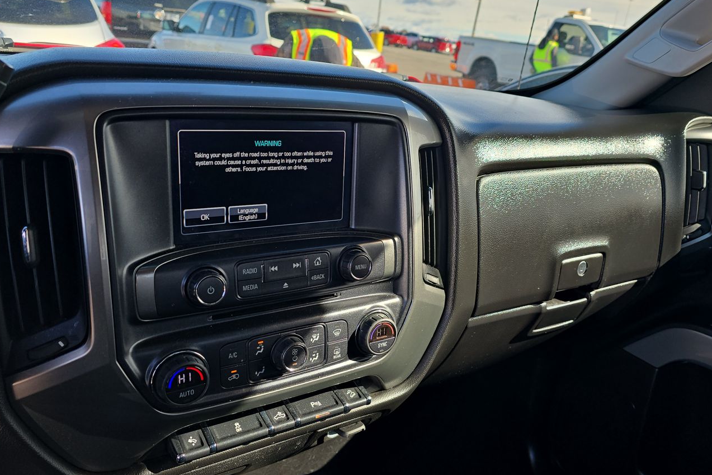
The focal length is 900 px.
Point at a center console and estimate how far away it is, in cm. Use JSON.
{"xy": [226, 255], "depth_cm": 87.4}
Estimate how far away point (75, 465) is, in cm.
86.8
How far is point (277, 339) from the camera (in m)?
0.920
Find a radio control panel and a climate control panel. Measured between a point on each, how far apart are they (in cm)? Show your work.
Radio control panel: pixel (260, 273), depth ≈ 89.0 cm
Climate control panel: pixel (272, 358), depth ≈ 91.9 cm
Gap across the image ≈ 8.7 cm
Depth gap = 91.9 − 89.0 = 2.9 cm
Distance = √(gap across the image² + depth gap²) = √(8.7² + 2.9²) = 9.2 cm
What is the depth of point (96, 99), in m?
0.777
